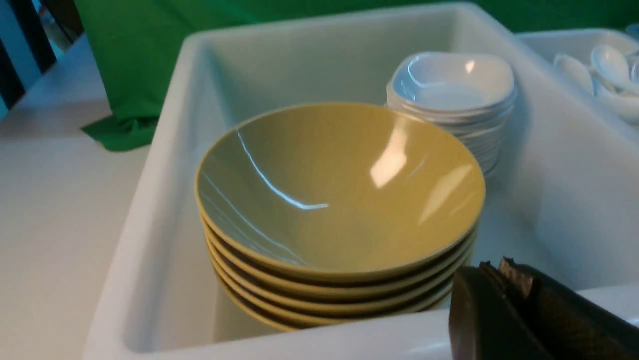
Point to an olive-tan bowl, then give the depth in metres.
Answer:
(339, 190), 0.445 metres

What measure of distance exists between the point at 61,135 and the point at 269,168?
498 mm

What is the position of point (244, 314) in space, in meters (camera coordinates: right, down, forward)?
(-0.072, 0.119, 0.417)

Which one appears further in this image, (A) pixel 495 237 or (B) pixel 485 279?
(A) pixel 495 237

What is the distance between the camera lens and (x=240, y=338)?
0.399 metres

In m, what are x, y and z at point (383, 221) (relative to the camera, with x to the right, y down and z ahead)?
(0.057, 0.033, 0.418)

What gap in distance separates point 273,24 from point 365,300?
468 millimetres

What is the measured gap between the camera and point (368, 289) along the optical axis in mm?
290

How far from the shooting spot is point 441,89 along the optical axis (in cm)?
51.5

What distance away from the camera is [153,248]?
1.019 ft

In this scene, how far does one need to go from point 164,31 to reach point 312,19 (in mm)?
215

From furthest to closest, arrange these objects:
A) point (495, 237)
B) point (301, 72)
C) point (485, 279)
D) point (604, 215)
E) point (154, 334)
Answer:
point (301, 72) → point (495, 237) → point (604, 215) → point (154, 334) → point (485, 279)

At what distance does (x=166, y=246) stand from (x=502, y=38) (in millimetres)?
447

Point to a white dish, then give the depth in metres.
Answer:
[452, 83], 0.523 metres

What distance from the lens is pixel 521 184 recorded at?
0.499m

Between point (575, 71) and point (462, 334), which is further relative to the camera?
point (575, 71)

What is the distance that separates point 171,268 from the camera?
0.329m

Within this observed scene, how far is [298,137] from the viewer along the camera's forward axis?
436 millimetres

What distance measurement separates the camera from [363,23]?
62.5 centimetres
